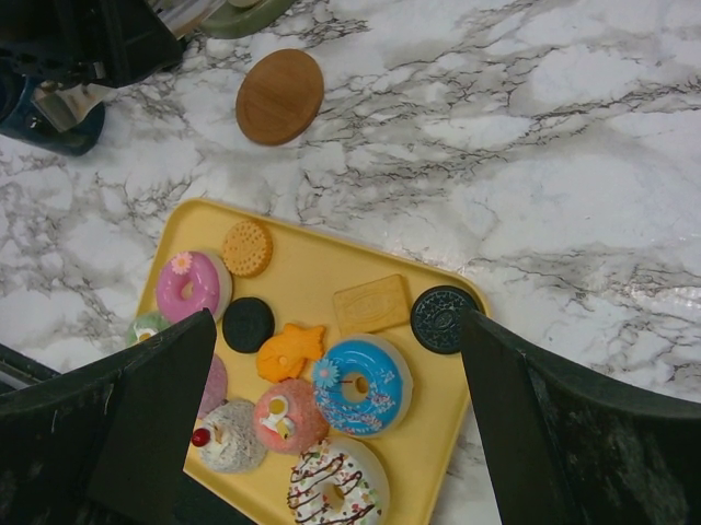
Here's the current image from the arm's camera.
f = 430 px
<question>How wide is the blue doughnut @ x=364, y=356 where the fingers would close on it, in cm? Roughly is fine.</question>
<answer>About 6 cm, judging by the image.</answer>
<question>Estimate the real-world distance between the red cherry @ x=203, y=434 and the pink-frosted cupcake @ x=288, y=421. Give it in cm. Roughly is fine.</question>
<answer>I get 7 cm.</answer>
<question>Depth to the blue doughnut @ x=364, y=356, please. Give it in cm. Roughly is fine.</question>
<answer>Roughly 28 cm from the viewpoint.</answer>
